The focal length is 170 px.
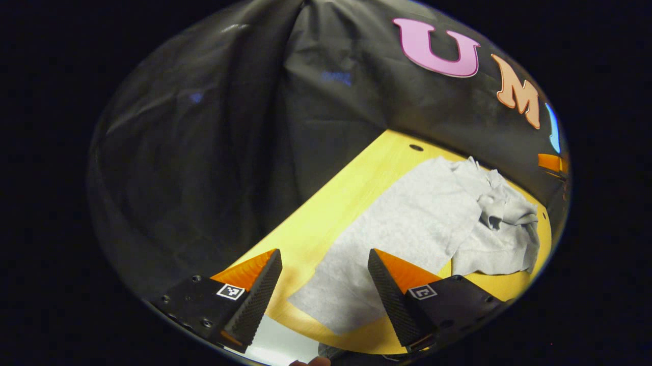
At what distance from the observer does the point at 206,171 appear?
0.332 m

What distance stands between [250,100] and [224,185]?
287mm

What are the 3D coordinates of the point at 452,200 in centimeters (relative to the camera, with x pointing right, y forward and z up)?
(25.2, 25.1, -3.4)

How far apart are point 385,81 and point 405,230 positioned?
0.577 m

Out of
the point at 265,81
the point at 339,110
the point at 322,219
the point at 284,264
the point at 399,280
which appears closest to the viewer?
the point at 399,280

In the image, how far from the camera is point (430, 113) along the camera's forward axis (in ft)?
1.513

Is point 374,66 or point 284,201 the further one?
point 284,201

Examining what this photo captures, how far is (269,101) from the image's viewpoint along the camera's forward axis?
45.2cm

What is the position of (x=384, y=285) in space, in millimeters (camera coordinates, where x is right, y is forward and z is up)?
(43, 92, -83)

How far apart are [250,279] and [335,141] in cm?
65.9

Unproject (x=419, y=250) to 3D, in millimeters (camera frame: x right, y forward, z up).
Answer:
(133, 186, -105)

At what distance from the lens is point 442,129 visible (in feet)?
1.554

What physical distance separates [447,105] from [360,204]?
21.31 inches

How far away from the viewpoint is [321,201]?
280 mm

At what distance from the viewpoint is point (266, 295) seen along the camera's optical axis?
87mm

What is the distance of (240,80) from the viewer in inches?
11.89

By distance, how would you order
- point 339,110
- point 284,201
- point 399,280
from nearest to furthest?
point 399,280 → point 339,110 → point 284,201

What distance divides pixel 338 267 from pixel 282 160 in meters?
0.575

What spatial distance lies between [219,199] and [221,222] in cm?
9.6

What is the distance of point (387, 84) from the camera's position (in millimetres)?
463

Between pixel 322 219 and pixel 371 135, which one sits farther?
pixel 371 135

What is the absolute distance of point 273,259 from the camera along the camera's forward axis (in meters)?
0.119
